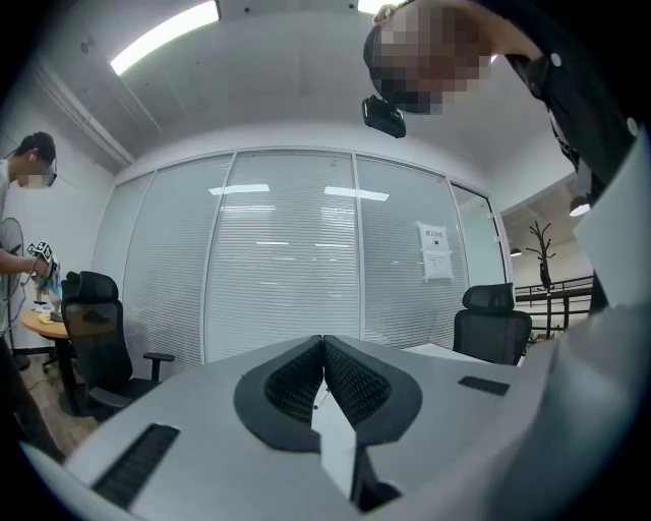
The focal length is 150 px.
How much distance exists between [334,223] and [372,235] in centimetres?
28.9

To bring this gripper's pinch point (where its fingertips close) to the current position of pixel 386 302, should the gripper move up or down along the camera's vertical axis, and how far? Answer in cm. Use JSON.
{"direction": "down", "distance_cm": 23.1}

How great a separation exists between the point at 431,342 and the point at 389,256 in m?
0.75

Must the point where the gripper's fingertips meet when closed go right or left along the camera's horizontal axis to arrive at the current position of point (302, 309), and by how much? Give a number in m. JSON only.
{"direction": "left", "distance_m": 0.143}

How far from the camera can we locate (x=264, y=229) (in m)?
1.00

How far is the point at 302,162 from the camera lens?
1128 millimetres

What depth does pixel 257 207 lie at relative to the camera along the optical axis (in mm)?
1024

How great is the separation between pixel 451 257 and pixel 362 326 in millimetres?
963

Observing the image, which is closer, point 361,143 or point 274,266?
point 274,266

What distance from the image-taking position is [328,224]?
1.04 m

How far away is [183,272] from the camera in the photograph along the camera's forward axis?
0.89m

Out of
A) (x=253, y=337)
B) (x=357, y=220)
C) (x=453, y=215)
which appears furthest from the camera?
(x=453, y=215)

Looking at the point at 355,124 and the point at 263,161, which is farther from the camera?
the point at 355,124

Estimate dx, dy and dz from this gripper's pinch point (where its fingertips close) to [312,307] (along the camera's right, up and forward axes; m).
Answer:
(-0.080, -0.241, 0.826)

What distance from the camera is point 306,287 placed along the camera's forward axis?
3.132 ft

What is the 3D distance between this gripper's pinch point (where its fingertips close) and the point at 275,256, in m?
0.93

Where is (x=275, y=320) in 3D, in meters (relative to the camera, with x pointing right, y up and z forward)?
(-0.307, -0.371, 0.901)

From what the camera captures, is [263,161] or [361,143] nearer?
[263,161]

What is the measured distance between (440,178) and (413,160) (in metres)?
0.35

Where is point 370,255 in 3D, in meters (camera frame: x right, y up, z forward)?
(0.320, 0.034, 1.029)

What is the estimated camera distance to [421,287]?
1023 millimetres

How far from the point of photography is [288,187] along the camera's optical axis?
107.1cm

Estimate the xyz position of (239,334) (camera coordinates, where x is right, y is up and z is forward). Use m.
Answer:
(-0.546, -0.474, 0.863)

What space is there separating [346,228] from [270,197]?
0.60 metres

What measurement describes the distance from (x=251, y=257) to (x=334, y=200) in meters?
0.70

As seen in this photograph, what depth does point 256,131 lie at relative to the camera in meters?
1.15

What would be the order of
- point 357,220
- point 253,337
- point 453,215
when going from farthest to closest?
point 453,215 → point 357,220 → point 253,337
